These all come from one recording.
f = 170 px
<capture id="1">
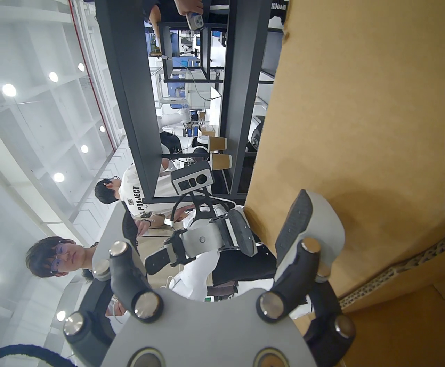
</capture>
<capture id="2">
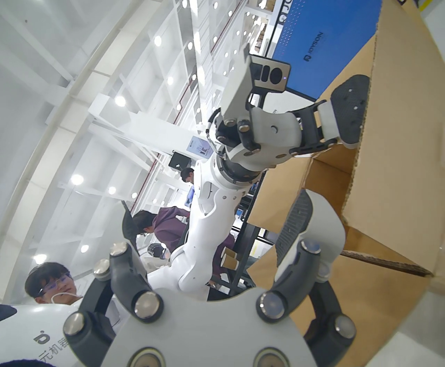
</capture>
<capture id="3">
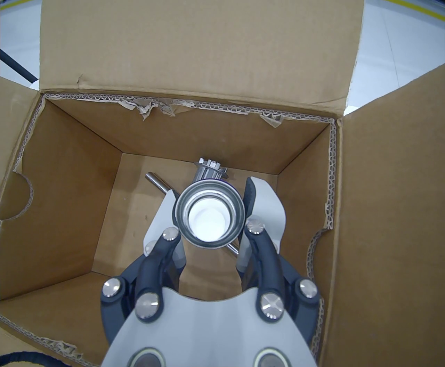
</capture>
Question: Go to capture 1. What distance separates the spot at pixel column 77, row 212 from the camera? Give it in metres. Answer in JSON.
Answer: {"value_m": 3.9}

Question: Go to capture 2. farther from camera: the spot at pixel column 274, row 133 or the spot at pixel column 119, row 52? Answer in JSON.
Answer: {"value": "spot at pixel column 119, row 52"}

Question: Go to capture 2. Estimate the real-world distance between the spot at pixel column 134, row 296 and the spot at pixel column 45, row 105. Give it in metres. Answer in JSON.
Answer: {"value_m": 4.2}

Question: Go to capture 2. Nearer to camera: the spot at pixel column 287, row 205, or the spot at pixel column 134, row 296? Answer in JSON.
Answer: {"value": "spot at pixel column 134, row 296"}

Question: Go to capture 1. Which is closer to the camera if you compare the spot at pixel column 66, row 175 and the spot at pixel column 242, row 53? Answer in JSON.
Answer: {"value": "spot at pixel column 242, row 53"}

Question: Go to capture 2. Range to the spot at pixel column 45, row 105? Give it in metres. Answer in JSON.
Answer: {"value_m": 2.7}

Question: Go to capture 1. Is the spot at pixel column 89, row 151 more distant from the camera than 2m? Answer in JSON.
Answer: {"value": true}

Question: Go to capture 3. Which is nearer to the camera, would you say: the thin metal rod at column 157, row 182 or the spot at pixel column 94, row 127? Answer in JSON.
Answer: {"value": "spot at pixel column 94, row 127"}

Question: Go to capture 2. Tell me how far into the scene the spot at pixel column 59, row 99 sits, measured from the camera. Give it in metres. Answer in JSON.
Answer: {"value_m": 2.7}

